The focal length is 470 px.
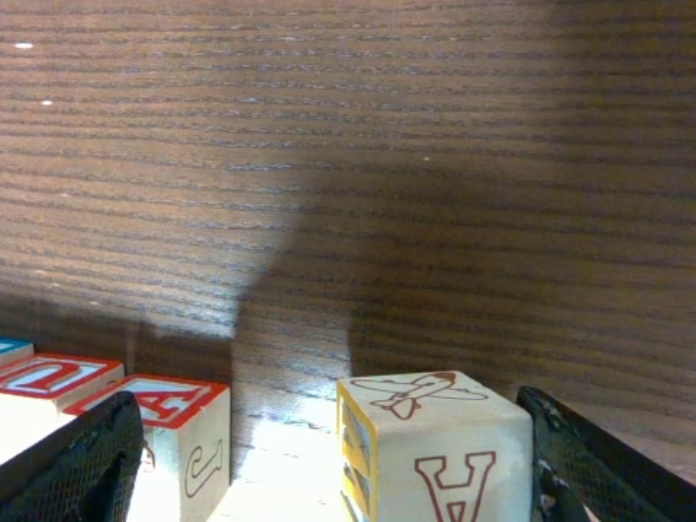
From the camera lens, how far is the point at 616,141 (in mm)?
107

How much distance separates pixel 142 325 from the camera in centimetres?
12.7

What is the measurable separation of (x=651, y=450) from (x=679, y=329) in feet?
0.09

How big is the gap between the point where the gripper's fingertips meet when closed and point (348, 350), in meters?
0.03

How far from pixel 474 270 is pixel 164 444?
0.08 metres

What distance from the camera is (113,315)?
12.8 centimetres

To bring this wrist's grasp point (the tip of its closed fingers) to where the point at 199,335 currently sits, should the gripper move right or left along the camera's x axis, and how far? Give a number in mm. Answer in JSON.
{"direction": "left", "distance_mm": 34}

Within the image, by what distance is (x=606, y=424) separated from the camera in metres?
0.11

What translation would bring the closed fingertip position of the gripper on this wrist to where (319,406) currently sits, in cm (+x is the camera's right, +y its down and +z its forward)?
(-0.1, 0.3, 2.6)

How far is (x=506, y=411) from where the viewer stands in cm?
8.9

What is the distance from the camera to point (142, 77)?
4.81 inches

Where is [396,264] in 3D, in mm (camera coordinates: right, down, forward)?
(12, 1, 116)

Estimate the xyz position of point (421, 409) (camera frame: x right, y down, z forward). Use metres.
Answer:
(0.014, 0.028, 0.090)

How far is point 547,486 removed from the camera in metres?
0.09

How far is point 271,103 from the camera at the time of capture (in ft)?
0.39

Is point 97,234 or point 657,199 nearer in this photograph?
point 657,199

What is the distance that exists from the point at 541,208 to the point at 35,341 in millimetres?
143

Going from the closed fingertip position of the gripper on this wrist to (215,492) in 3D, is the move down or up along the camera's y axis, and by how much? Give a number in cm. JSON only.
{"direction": "down", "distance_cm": 2.4}

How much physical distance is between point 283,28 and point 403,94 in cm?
3.5

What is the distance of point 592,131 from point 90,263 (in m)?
0.13

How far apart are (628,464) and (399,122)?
3.19 inches

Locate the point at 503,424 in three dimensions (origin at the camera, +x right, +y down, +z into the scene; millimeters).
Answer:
(28, 29, 86)

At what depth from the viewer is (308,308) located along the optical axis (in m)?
0.12
